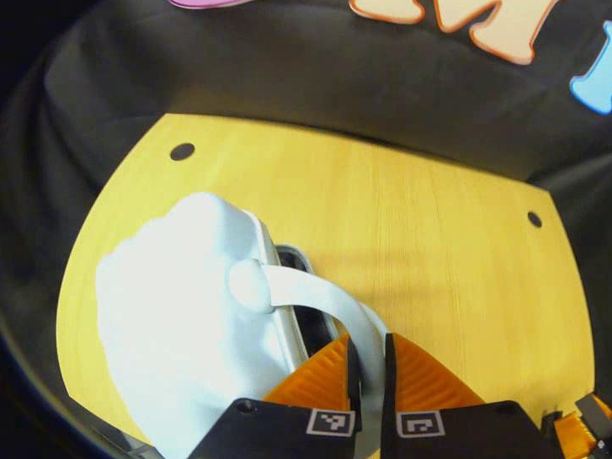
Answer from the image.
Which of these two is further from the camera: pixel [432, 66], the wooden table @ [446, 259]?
wooden table @ [446, 259]

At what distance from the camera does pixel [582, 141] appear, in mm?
326

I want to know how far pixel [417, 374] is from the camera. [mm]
89

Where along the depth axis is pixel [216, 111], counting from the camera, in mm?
545

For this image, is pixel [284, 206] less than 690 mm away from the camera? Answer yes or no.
Yes.

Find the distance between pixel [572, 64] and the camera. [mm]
196

